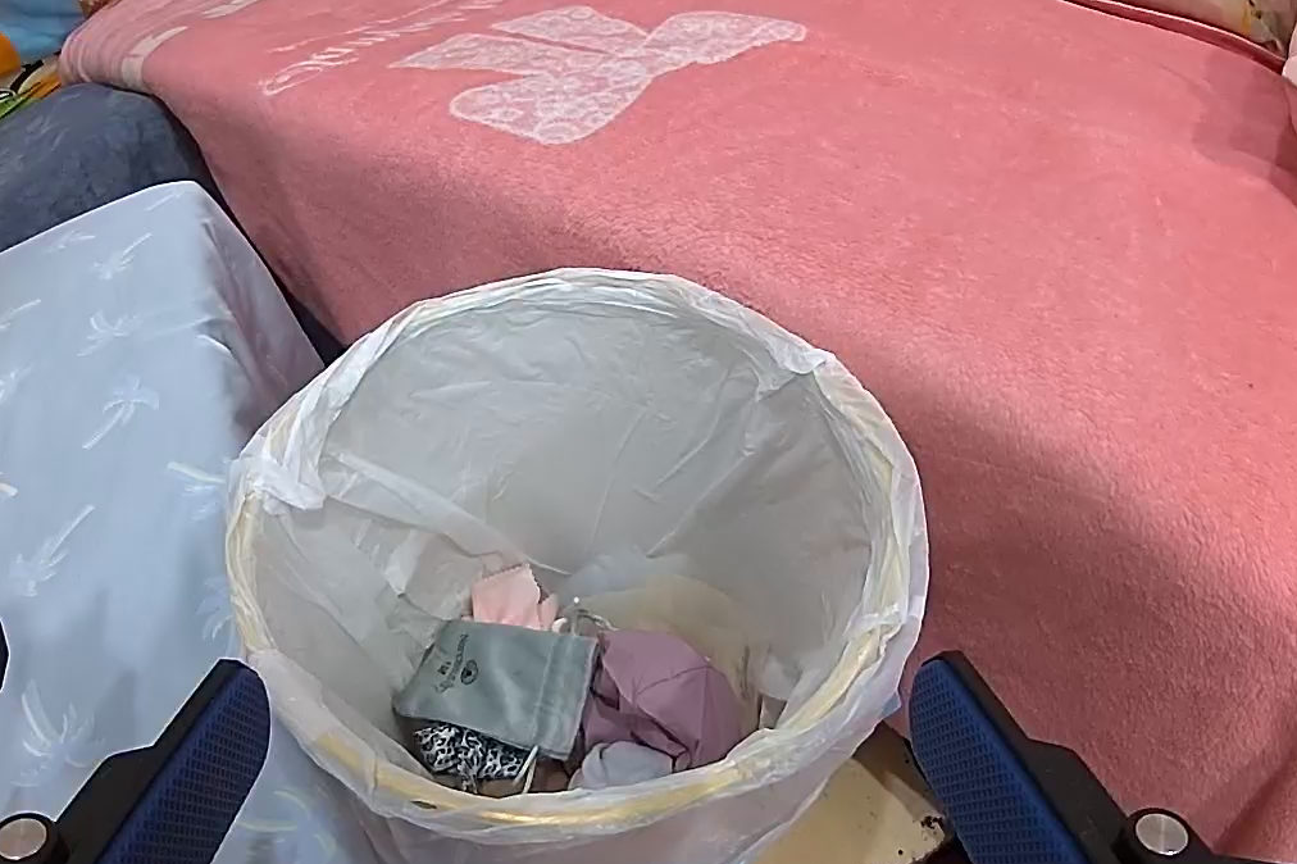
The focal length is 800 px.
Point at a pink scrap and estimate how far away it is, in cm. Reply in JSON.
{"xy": [514, 601], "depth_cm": 45.9}
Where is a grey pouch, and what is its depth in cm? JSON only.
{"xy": [501, 674], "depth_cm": 40.8}
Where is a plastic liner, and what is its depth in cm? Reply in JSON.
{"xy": [585, 358], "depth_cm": 38.3}
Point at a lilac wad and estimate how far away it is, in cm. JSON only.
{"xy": [660, 691], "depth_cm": 35.5}
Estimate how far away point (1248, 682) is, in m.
0.213
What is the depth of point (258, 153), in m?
0.583
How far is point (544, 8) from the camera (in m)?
0.599
